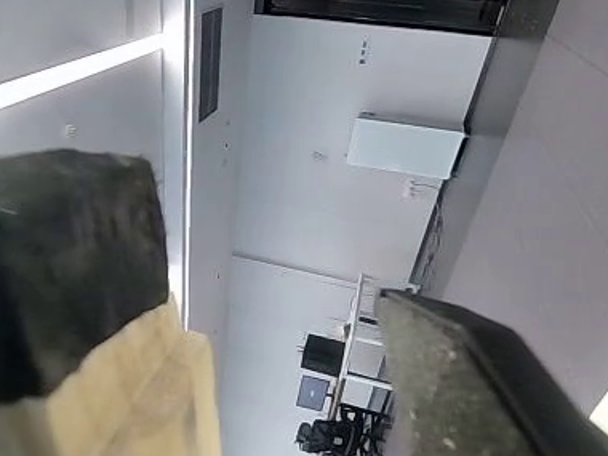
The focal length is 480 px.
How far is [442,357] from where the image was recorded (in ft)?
0.252

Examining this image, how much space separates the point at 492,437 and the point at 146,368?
0.049m

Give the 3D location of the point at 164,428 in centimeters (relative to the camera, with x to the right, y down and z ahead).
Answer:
(-2.0, 2.9, 6.5)

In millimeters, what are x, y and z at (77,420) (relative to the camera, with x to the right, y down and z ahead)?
(-29, 25, 57)

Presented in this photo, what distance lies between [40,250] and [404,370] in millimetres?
64

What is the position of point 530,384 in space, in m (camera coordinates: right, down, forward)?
(0.029, 0.021, 0.068)

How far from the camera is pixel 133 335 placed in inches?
2.65

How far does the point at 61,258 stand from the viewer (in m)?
0.054

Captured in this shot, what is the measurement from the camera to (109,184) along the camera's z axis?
6.3cm

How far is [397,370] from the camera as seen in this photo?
9.1 cm

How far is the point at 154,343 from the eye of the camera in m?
0.072

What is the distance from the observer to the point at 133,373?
0.221 feet

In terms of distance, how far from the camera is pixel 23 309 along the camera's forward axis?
4.9 centimetres

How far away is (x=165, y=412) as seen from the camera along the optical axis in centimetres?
6.7
